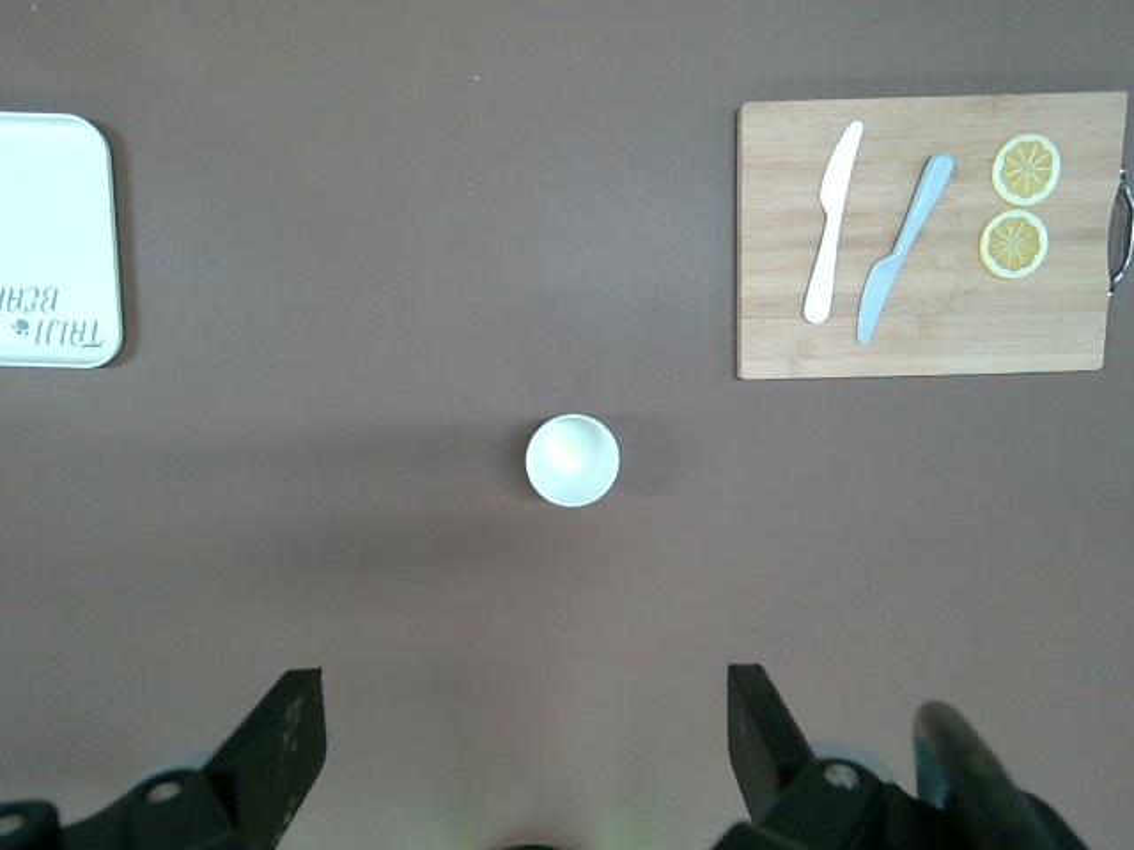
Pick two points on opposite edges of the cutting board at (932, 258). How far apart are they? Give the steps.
Real size ≈ 24.3 cm
Endpoints: (928, 97), (935, 375)
Size in the image = √((935 - 928)² + (375 - 97)²) = 278 px
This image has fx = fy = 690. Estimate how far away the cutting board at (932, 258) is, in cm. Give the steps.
Distance = focal length · real size / size in the image = 690 · 24.3 / 278 = 60.3 cm
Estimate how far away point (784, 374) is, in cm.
62.2
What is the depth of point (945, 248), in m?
0.606
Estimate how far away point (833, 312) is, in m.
0.614
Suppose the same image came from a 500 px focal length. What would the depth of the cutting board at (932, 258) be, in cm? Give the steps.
Distance = focal length · real size / size in the image = 500 · 24.3 / 278 = 43.7 cm
